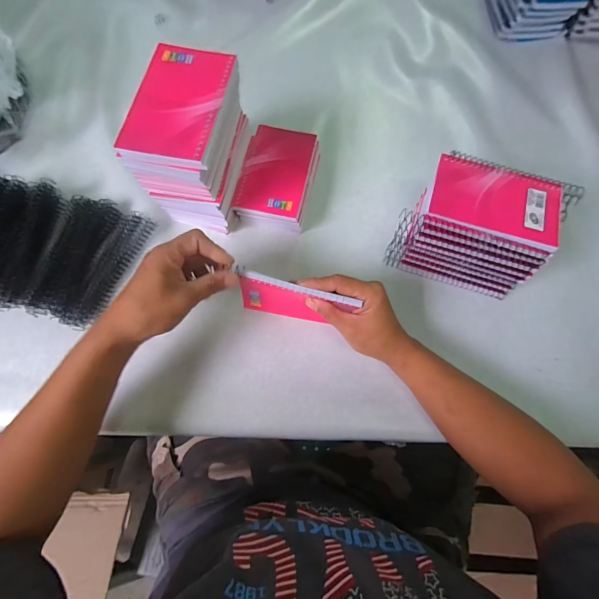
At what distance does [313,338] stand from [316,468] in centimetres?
20.6

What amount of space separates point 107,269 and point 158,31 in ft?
1.397

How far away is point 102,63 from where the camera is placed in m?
0.511

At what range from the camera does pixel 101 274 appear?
39.1cm

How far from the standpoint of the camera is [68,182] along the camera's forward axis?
1.405ft

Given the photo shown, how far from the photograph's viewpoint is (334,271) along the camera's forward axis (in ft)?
1.334

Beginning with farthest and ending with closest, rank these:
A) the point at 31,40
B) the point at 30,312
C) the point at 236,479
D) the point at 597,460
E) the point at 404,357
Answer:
1. the point at 597,460
2. the point at 31,40
3. the point at 236,479
4. the point at 30,312
5. the point at 404,357

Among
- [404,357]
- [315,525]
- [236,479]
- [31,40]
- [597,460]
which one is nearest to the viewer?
[315,525]

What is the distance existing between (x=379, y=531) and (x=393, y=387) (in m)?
0.134

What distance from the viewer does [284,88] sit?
50.6 cm

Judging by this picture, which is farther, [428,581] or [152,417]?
[152,417]

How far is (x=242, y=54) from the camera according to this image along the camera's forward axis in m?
0.526

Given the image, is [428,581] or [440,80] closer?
[428,581]

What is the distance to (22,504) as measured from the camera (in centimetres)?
24.4

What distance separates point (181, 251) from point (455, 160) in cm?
30.4

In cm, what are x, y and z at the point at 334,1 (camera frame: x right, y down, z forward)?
(6.0, -51.8, 56.1)

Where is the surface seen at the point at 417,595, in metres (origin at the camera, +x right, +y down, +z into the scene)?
(0.086, 0.216, 0.236)

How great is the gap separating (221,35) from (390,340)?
563 mm

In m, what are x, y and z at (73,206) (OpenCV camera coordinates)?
(-0.290, -0.120, 0.415)

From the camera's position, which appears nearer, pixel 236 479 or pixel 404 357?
pixel 404 357

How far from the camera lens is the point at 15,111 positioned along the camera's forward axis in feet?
1.510

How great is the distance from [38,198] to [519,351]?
24.29 inches

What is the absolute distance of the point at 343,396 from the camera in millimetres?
367
